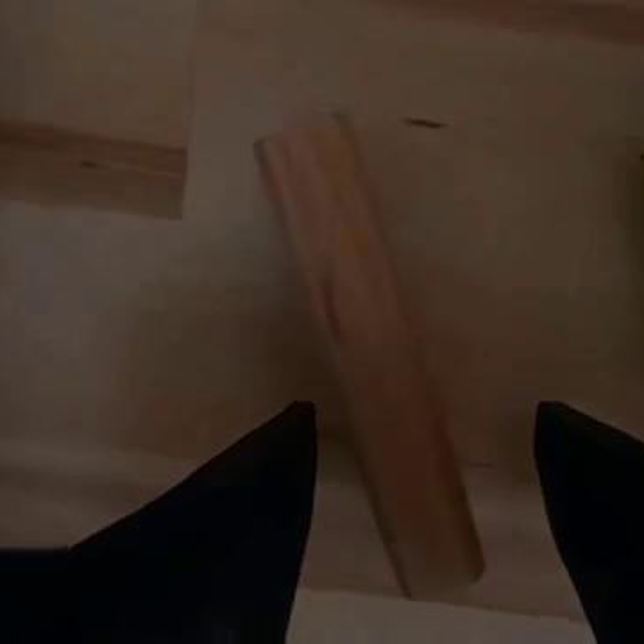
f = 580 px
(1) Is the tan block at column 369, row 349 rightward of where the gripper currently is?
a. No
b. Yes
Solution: a
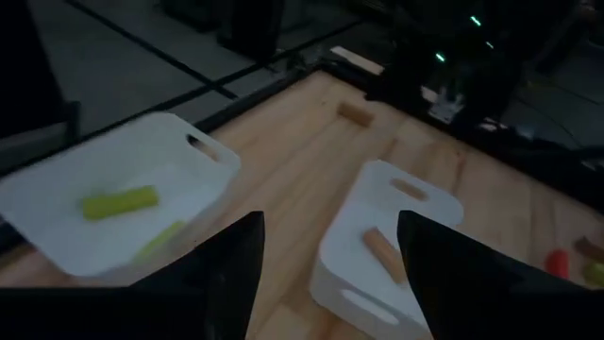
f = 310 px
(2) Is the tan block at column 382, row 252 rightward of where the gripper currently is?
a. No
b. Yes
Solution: b
